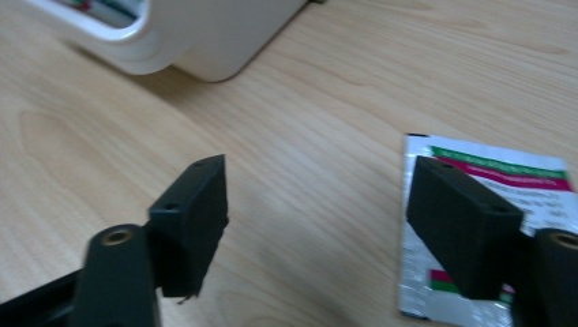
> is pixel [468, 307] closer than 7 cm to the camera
no
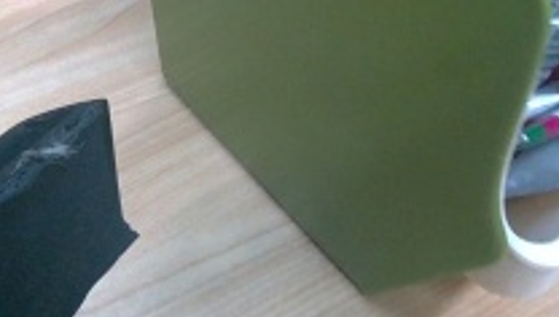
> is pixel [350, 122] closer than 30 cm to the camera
yes
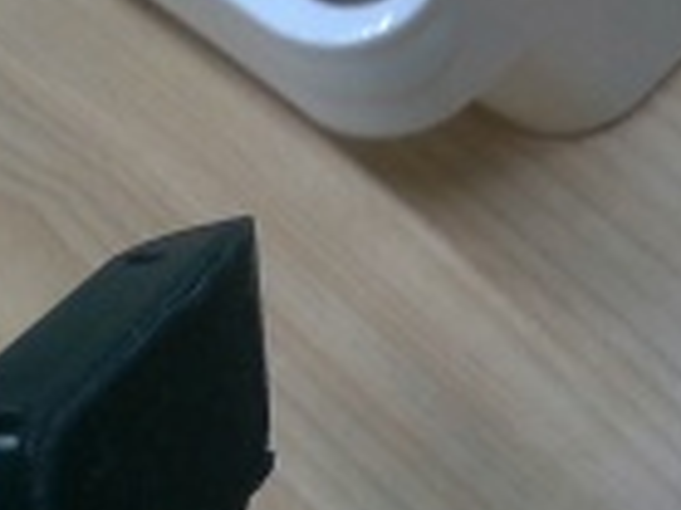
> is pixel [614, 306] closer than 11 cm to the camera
no
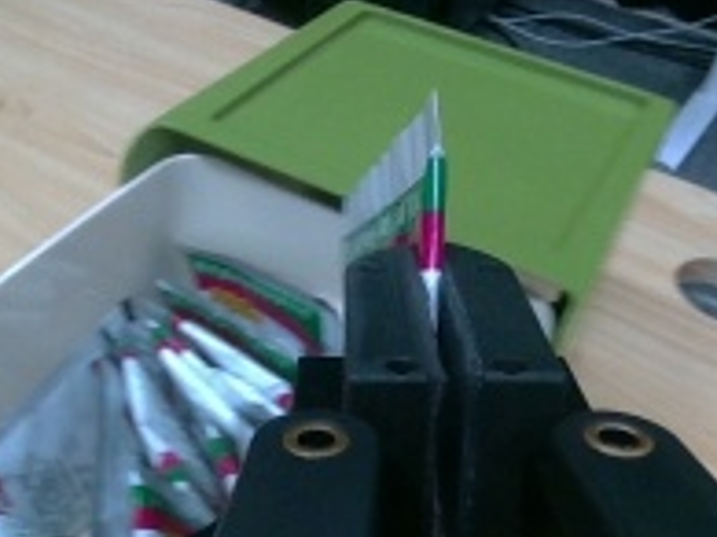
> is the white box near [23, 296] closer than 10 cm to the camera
no
